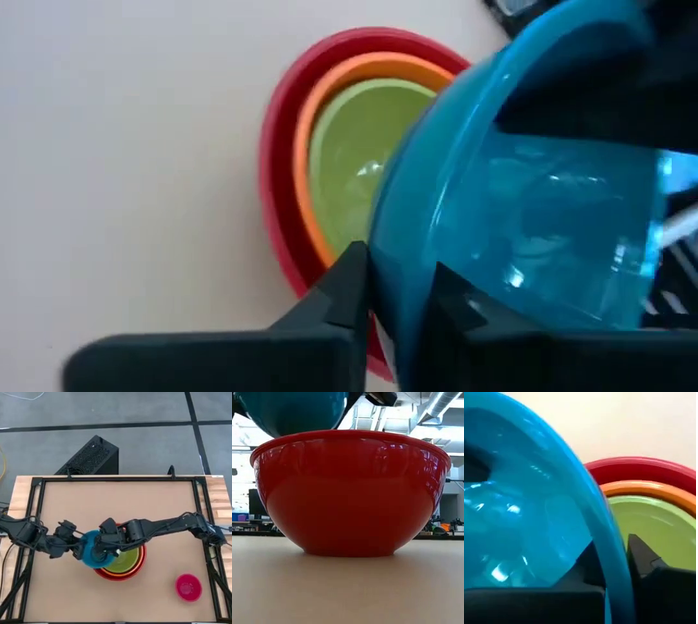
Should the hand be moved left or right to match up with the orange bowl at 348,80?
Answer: Left.
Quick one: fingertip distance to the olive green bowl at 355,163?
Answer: 6.8 inches.
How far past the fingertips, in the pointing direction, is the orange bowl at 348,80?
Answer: 6.9 inches.
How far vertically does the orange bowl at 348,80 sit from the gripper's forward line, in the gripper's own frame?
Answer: Up: 1.9 inches.
